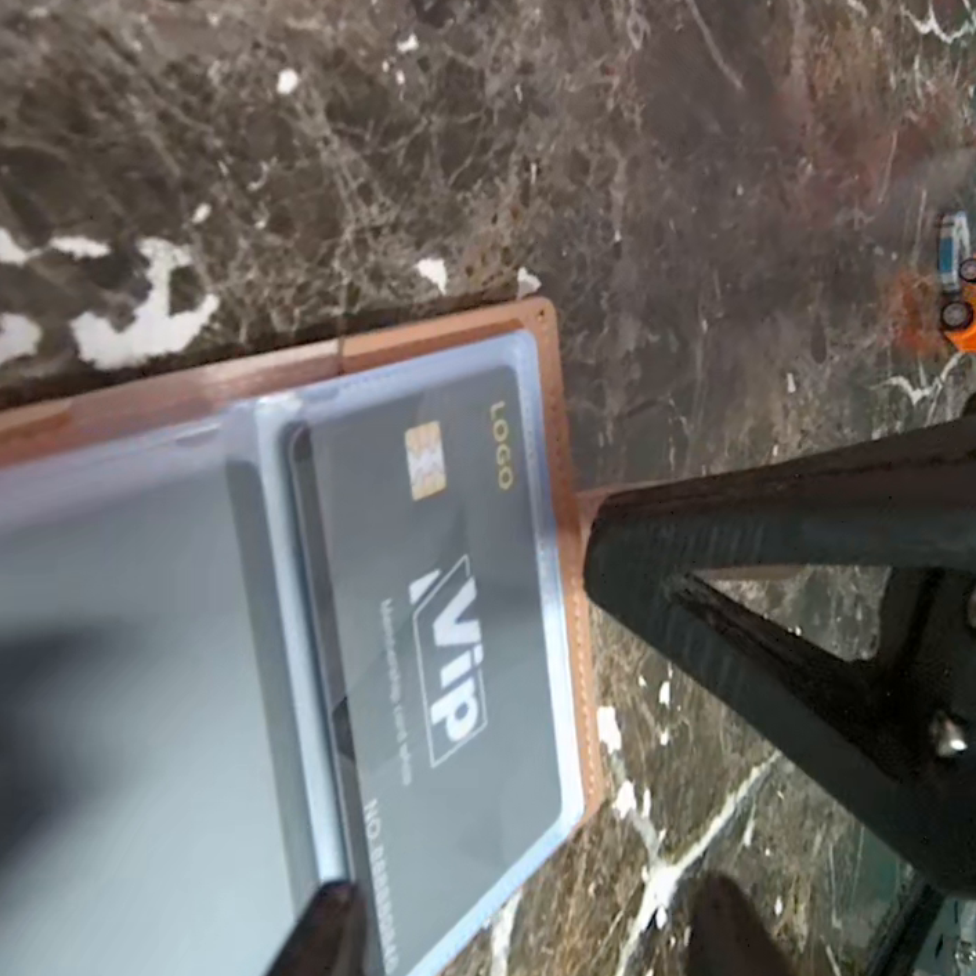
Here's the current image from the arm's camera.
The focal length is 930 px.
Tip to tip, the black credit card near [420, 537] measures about 3 in.
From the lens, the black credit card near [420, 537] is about 6 in away.
